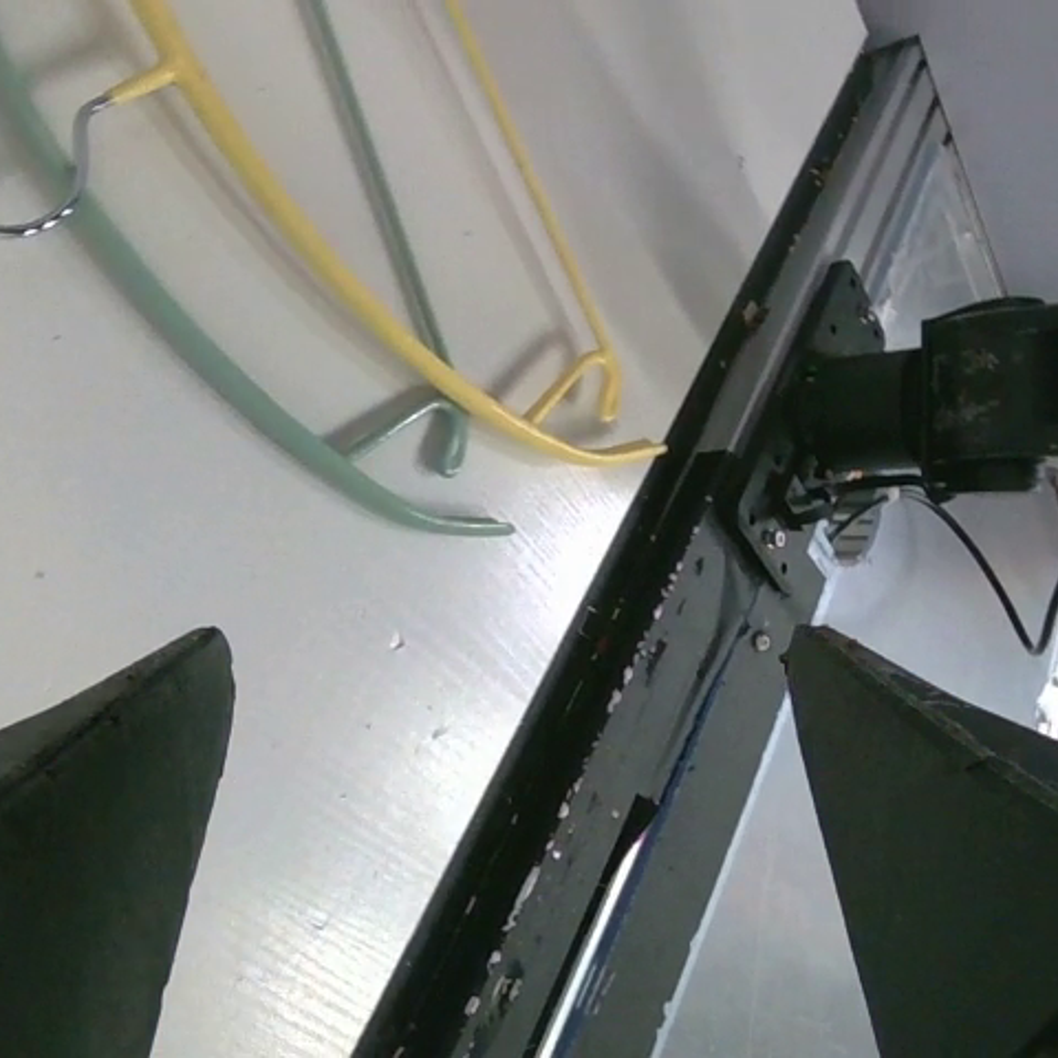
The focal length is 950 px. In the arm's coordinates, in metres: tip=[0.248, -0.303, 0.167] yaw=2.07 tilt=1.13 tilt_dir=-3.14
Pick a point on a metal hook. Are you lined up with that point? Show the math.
Metal hook: at (98, 104)
Spot straight below the gripper: (112, 616)
Error right in the picture ≈ -0.010 m
Error up in the picture ≈ 0.138 m
Picture right, in the arm's axes = (cos(yaw), sin(yaw)) = (cos(2.07), sin(2.07)) = (-0.479, 0.878)
Picture up, in the arm's axes = (-sin(yaw), cos(yaw)) = (-0.878, -0.479)
Move = error right × picture right + error up × picture up = -0.010 × (-0.479, 0.878) + 0.138 × (-0.878, -0.479) = (-0.116, -0.075) m
New position = tip + move = (0.248, -0.303) + (-0.116, -0.075) = (0.132, -0.378) m
Length of the move = √((-0.116)² + (-0.075)²) = 0.138 m
Lined up (within 0.02 m)? 0.138 ≥ 0.02, so no
